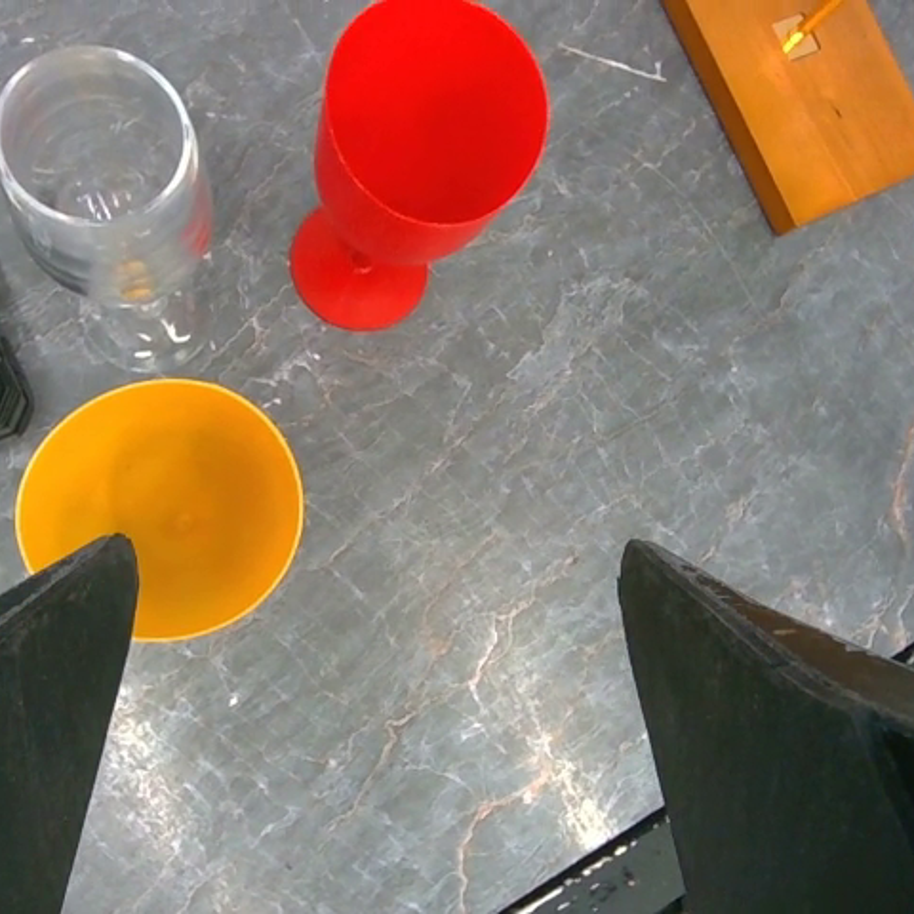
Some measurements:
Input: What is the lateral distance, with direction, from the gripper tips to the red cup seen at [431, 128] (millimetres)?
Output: Maybe 20 millimetres right.
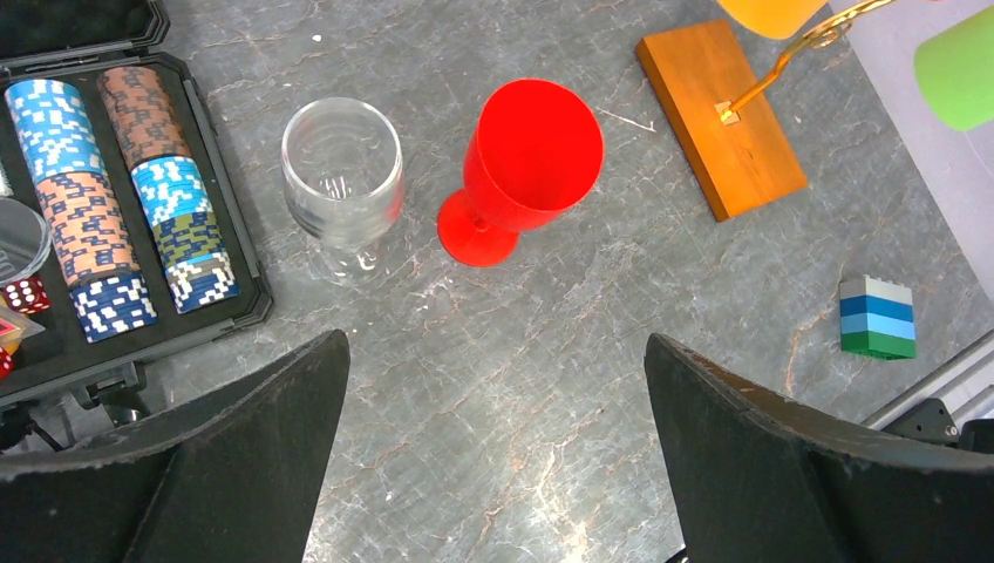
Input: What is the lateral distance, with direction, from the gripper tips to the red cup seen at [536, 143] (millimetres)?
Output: Maybe 25 millimetres right.
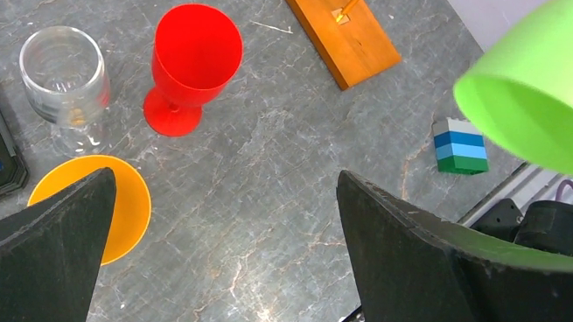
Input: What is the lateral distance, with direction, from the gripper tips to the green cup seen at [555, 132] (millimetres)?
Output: Maybe 191 millimetres right.
